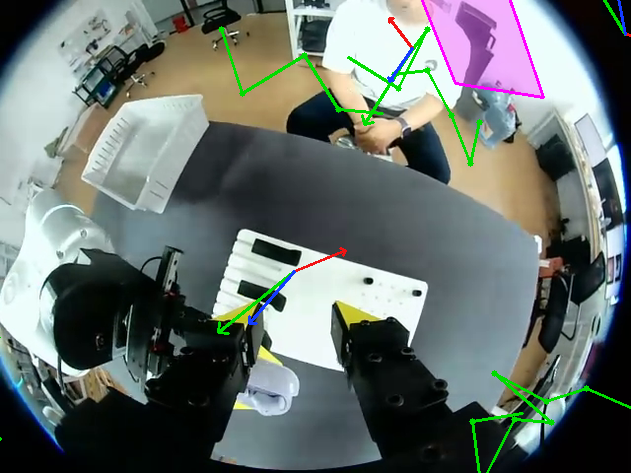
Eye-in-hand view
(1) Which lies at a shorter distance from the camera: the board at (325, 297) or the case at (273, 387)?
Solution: the case
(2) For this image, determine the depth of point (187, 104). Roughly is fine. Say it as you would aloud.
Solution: three hundred twenty-two millimetres
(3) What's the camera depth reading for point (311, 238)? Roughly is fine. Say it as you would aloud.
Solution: three hundred four millimetres
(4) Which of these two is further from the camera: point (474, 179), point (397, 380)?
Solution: point (474, 179)
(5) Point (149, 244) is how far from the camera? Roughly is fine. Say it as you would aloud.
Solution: three hundred sixteen millimetres
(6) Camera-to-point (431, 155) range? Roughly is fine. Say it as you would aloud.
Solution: six hundred nineteen millimetres
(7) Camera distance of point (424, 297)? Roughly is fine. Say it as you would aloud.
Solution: two hundred sixty-seven millimetres
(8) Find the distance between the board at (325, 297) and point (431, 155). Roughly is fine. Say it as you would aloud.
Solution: six hundred fifty-nine millimetres
